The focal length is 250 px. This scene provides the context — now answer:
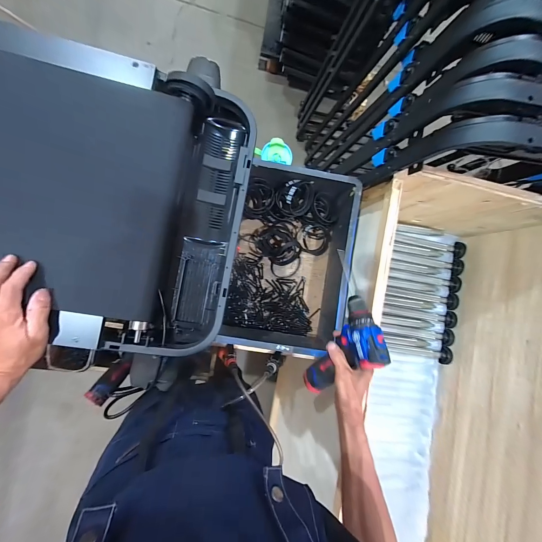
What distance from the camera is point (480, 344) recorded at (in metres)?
0.927

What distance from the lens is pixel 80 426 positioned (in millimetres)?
1213

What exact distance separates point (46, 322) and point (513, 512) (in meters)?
1.311

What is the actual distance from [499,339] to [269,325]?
2.625 feet

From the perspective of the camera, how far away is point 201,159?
1.620ft

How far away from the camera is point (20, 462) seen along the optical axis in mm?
1158

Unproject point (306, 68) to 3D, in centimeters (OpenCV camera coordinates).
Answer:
(18.4, -103.9, 130.3)

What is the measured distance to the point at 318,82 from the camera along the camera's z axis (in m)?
1.082

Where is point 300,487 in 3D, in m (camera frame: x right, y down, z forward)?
(0.035, 0.259, 0.303)

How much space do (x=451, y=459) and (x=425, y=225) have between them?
2.947 feet

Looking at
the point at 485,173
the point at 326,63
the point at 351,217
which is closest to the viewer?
the point at 351,217

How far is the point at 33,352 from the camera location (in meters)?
0.380

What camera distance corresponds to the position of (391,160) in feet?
1.825

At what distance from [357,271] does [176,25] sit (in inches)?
63.13

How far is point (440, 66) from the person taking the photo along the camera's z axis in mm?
497

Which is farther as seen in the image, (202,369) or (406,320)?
(406,320)

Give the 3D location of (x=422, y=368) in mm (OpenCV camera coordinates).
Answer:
(605, 392, 1014)

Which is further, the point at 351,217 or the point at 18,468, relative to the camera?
the point at 18,468

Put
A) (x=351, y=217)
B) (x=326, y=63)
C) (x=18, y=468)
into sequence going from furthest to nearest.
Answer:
(x=18, y=468)
(x=326, y=63)
(x=351, y=217)

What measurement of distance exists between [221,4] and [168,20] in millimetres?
305

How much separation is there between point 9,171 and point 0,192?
0.112 m

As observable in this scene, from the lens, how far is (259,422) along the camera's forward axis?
532mm
